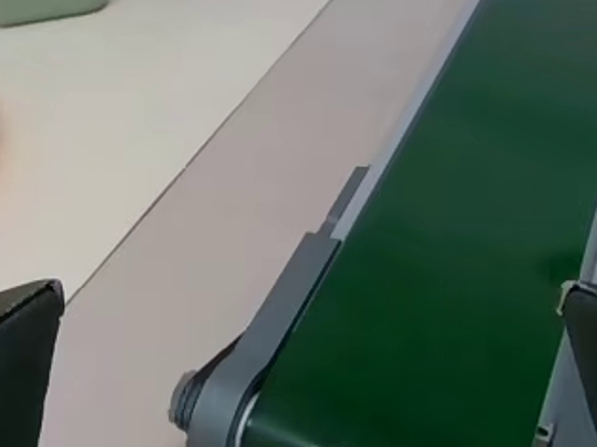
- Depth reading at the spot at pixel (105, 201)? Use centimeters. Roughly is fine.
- roughly 40cm
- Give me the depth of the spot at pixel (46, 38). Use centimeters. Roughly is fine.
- roughly 54cm
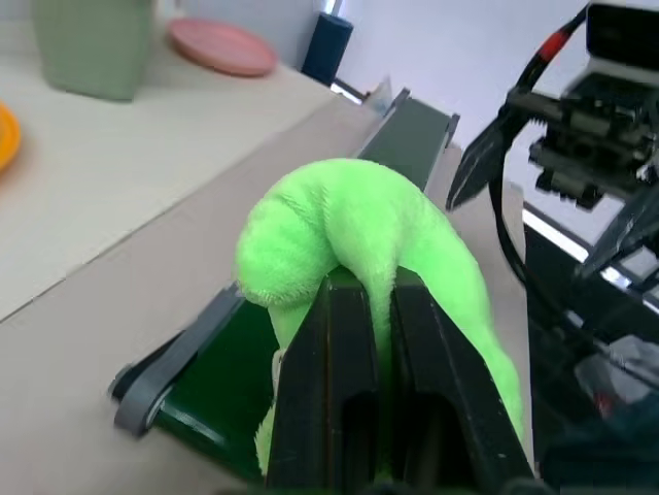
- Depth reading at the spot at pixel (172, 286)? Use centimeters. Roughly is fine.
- roughly 33cm
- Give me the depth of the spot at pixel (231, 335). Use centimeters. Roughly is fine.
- roughly 23cm
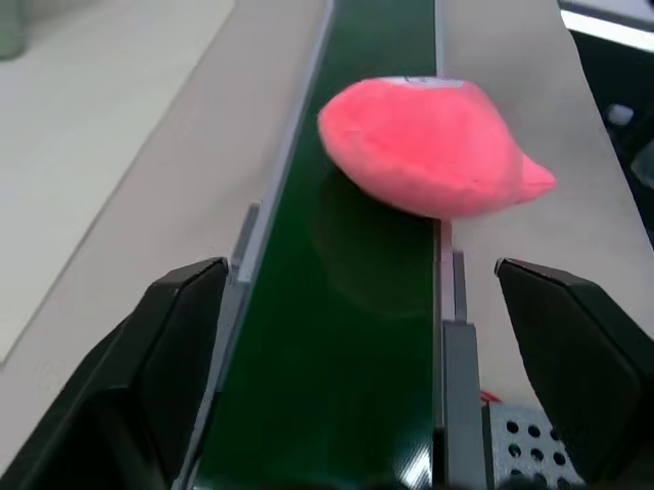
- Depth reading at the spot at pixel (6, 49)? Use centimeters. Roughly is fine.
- roughly 36cm
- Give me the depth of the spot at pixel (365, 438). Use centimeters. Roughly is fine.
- roughly 14cm
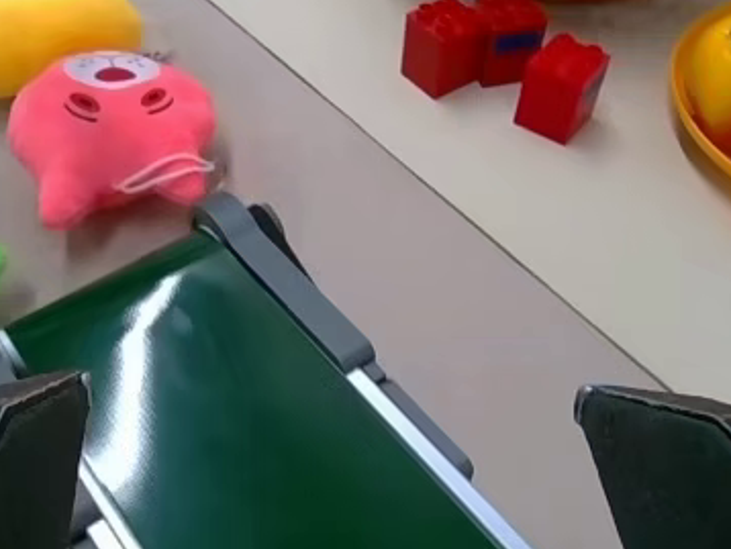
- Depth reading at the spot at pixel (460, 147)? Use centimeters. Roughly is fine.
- roughly 42cm
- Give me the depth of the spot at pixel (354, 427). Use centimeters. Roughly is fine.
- roughly 24cm
